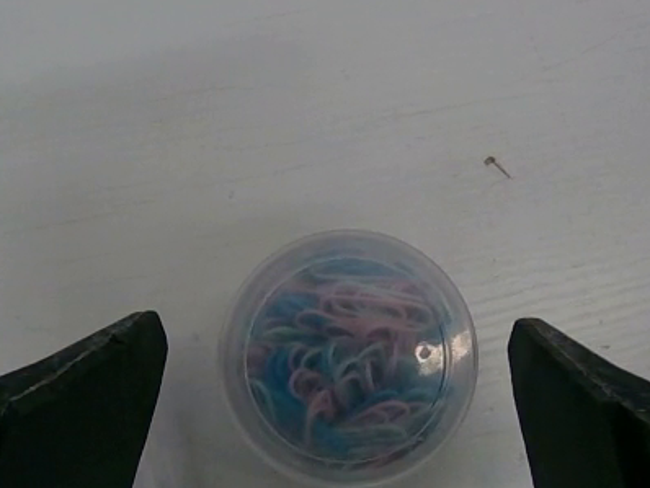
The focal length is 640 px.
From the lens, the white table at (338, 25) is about 21.8 cm away.
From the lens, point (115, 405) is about 12.4 cm away.
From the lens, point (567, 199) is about 20.2 cm away.
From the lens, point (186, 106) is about 21.4 cm away.
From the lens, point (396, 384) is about 14.6 cm away.
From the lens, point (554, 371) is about 11.3 cm away.
